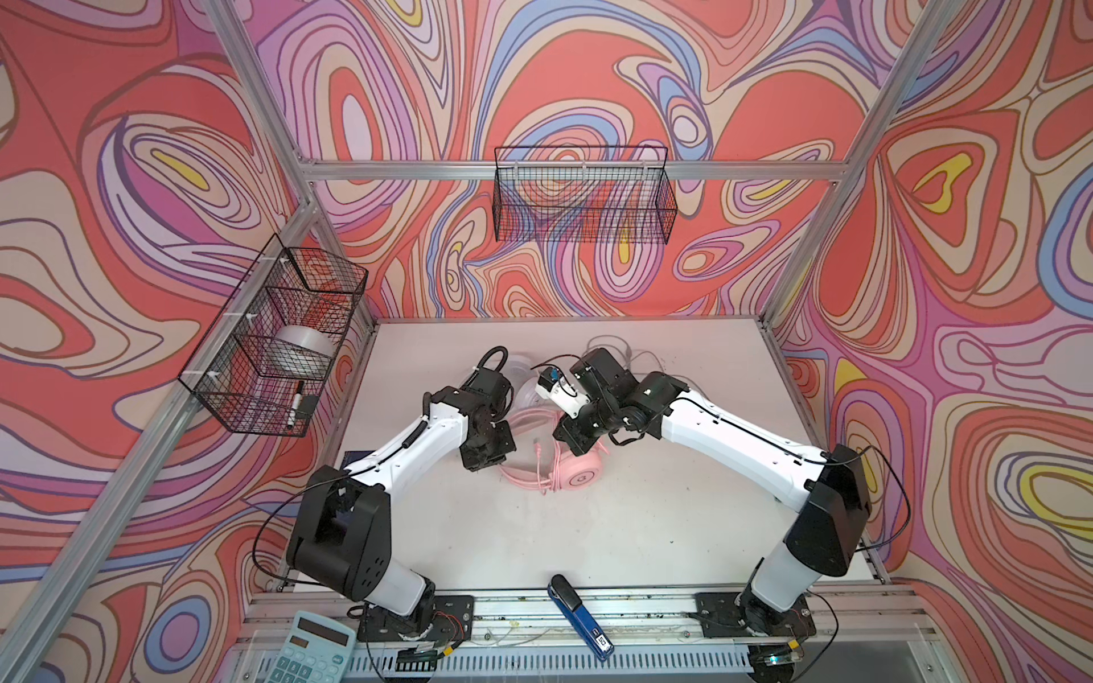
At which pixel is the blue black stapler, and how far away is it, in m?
(561, 590), 0.729 m
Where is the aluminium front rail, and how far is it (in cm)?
(502, 629), 73.6 cm
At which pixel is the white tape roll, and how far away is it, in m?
(304, 351), 0.706 m
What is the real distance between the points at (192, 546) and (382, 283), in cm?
73.8
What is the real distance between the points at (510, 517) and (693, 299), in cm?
82.3
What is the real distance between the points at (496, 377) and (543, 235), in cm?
51.7
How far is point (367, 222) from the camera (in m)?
1.036
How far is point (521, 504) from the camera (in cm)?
88.3
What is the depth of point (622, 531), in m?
0.849
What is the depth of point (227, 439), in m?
0.724
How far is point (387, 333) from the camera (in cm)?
125.2
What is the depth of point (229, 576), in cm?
71.6
